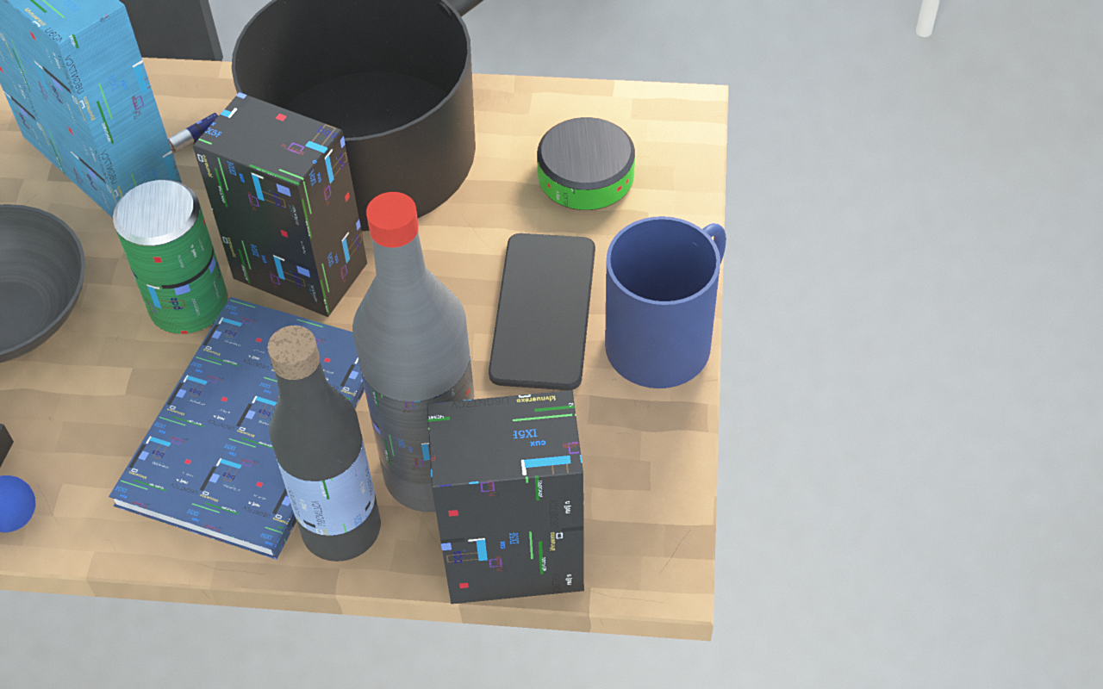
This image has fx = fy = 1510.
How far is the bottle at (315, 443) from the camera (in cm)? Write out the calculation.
Physical size ≈ 5.8 cm
Opposite edges: (275, 453), (360, 432)
Size in pixels = √((360 - 275)² + (453 - 432)²) = 88 px
Distance from the camera = focal length · physical size / size in pixels = 1510 · 5.8 / 88 = 99.5 cm
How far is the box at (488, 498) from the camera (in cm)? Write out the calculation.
Physical size ≈ 9.6 cm
Opposite edges: (434, 504), (582, 490)
Size in pixels = √((582 - 434)² + (504 - 490)²) = 149 px
Distance from the camera = focal length · physical size / size in pixels = 1510 · 9.6 / 149 = 97.3 cm
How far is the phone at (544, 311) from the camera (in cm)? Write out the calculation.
Physical size ≈ 7.3 cm
Opposite edges: (498, 306), (587, 316)
Size in pixels = √((587 - 498)² + (316 - 306)²) = 90 px
Distance from the camera = focal length · physical size / size in pixels = 1510 · 7.3 / 90 = 122.5 cm
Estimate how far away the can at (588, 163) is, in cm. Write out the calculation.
Physical size ≈ 8.3 cm
Opposite edges: (537, 163), (634, 163)
Size in pixels = 634 - 537 = 97 px
Distance from the camera = focal length · physical size / size in pixels = 1510 · 8.3 / 97 = 129.2 cm
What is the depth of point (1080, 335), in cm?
229.7
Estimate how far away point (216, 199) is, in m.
1.184
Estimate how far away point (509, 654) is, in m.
2.009
